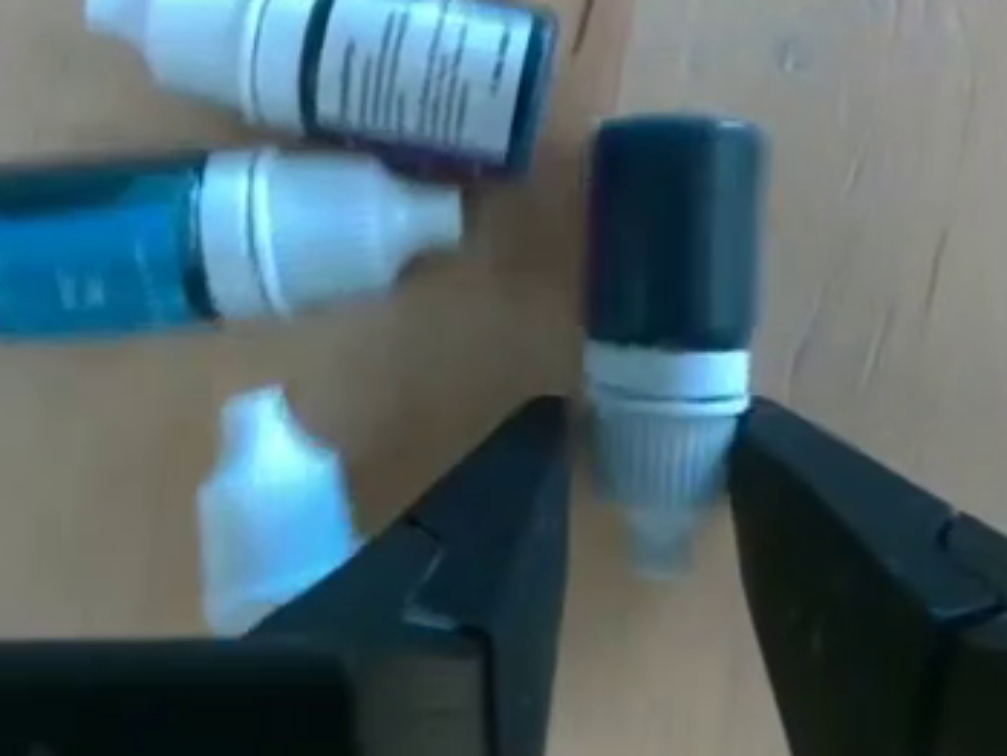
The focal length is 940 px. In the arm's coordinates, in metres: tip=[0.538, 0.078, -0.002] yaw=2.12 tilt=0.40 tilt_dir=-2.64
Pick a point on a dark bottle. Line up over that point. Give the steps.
Dark bottle: at (670, 278)
Where the gripper would land: (671, 448)
Error right in the picture: about -0.002 m
Error up in the picture: about 0.019 m
Picture right, in the arm's axes = (cos(yaw), sin(yaw)) = (cos(2.12), sin(2.12)) = (-0.522, 0.853)
Picture up, in the arm's axes = (-sin(yaw), cos(yaw)) = (-0.853, -0.522)
Move = error right * picture right + error up * picture up = -0.002 * (-0.522, 0.853) + 0.019 * (-0.853, -0.522) = (-0.015, -0.012) m
New position = tip + move = (0.538, 0.078) + (-0.015, -0.012) = (0.523, 0.066) m
Length of the move = sqrt((-0.015)^2 + (-0.012)^2) = 0.019 m
Already lined up (within 0.02 m)? 0.019 < 0.02, so yes
